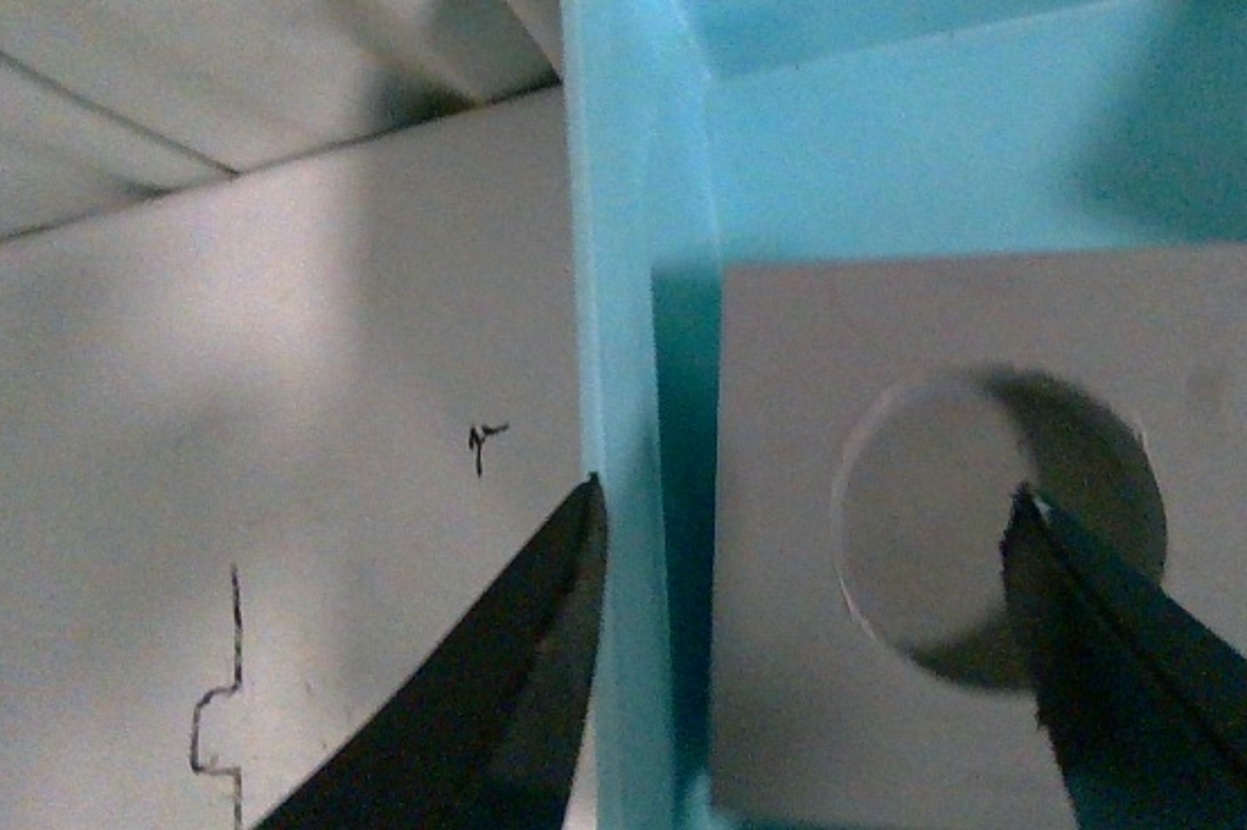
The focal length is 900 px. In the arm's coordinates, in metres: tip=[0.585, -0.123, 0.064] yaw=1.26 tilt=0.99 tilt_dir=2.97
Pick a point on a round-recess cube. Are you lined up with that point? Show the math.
Round-recess cube: at (977, 334)
Spot straight below the gripper: (815, 566)
Error right in the image: about 0.029 m
Error up in the image: about 0.037 m
Image right, in the arm's axes = (cos(yaw), sin(yaw)) = (cos(1.26), sin(1.26)) = (0.306, 0.952)
Image up, in the arm's axes = (-sin(yaw), cos(yaw)) = (-0.952, 0.306)
Move = error right * image right + error up * image up = 0.029 * (0.306, 0.952) + 0.037 * (-0.952, 0.306) = (-0.026, 0.039) m
Target = tip + move = (0.585, -0.123) + (-0.026, 0.039) = (0.559, -0.084) m
Length of the move = sqrt((-0.026)^2 + 0.039^2) = 0.047 m
Lined up (within 0.02 m)? 0.047 >= 0.02, so no
